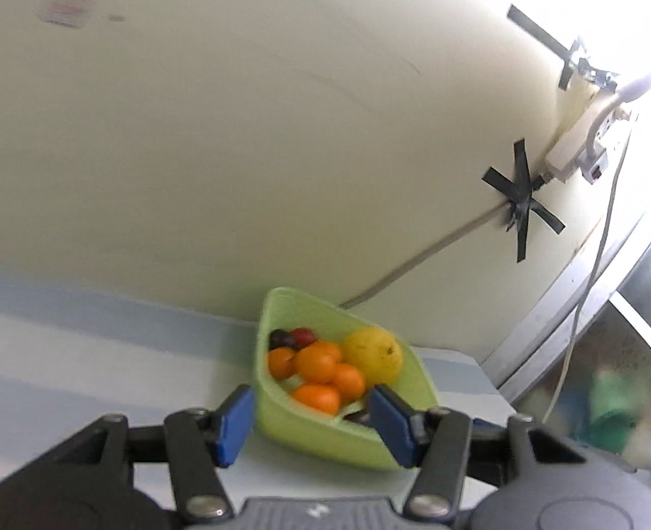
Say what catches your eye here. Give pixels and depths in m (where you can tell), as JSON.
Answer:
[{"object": "large yellow fruit", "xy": [373, 355], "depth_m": 0.343}, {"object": "striped blue-grey tablecloth", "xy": [30, 363], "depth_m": 0.194}, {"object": "small red fruit", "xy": [303, 335]}, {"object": "light green bowl", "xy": [319, 429], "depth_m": 0.238}]

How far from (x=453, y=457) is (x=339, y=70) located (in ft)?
0.919

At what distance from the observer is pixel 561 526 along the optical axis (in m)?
0.042

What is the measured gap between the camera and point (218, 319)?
1.179ft

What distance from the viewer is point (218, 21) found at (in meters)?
0.217

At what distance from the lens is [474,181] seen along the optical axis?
392mm

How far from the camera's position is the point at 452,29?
27.5 cm

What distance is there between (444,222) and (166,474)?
367mm

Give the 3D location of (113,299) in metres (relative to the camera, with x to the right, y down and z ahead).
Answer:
(-0.189, 0.026, 0.299)

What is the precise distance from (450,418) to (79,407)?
0.732 ft

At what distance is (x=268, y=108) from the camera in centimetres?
27.2

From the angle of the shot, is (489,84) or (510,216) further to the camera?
(510,216)

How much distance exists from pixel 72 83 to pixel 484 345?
0.689 metres

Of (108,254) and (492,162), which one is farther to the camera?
(492,162)

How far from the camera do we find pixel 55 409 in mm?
181

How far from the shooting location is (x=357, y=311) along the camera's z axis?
447 millimetres

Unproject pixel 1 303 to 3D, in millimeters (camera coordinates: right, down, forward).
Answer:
(-254, 22, 214)

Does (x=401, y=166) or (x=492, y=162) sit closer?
(x=401, y=166)
